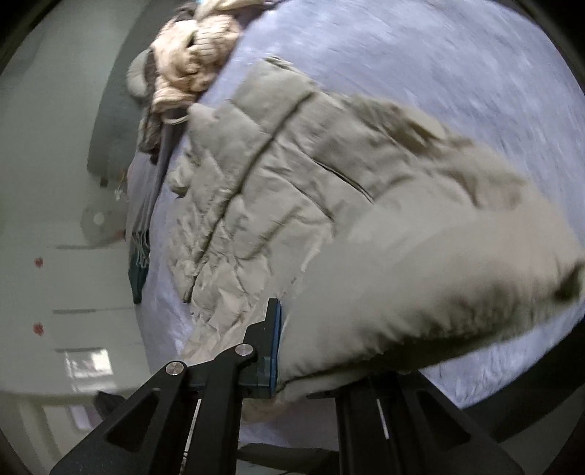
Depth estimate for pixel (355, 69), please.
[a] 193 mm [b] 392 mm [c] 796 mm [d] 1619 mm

a

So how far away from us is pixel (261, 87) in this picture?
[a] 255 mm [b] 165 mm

a

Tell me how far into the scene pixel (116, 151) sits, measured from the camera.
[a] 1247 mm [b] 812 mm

a

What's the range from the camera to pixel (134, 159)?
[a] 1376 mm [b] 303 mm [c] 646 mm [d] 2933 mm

a

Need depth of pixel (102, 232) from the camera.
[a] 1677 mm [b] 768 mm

a

